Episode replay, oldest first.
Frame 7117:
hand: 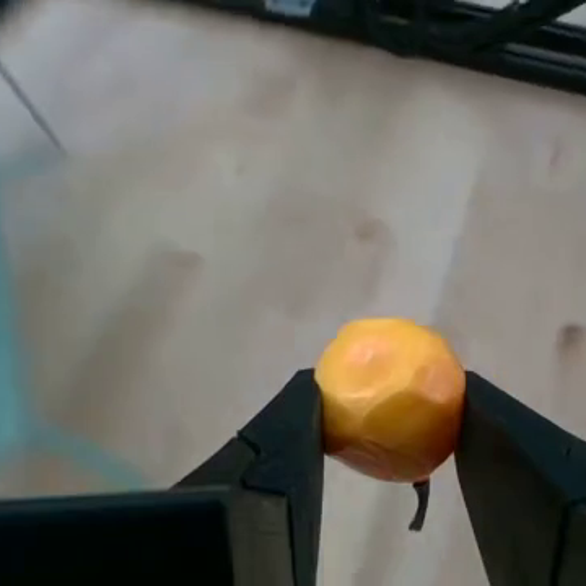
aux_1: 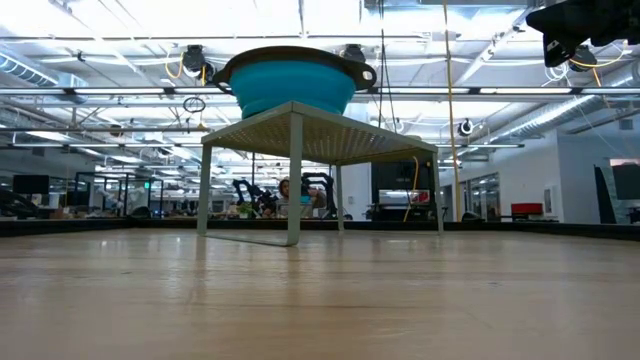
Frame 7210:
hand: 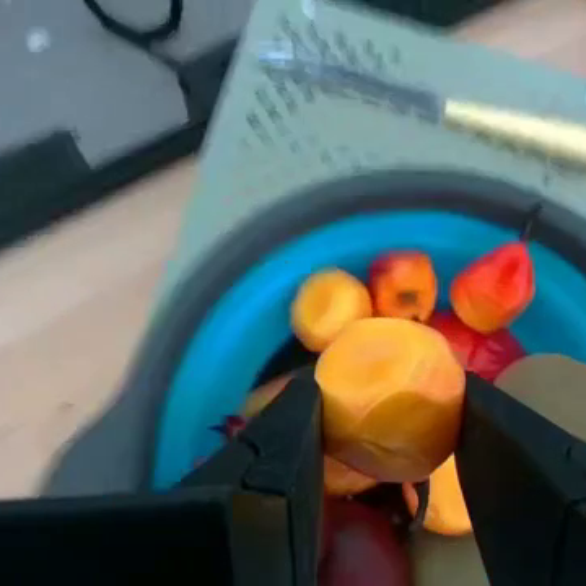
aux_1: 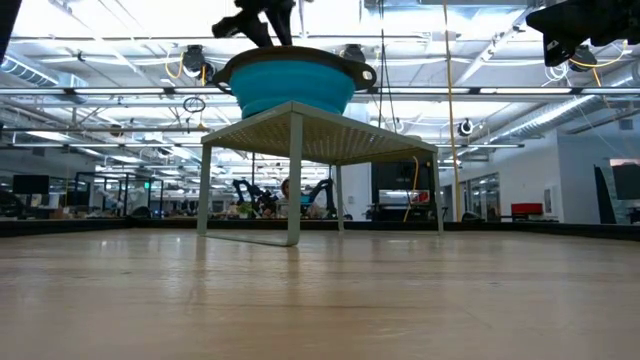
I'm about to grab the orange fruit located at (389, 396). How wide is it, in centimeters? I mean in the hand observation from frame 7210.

2.5

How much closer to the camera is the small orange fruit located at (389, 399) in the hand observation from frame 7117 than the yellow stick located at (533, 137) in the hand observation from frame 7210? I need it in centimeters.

19.7

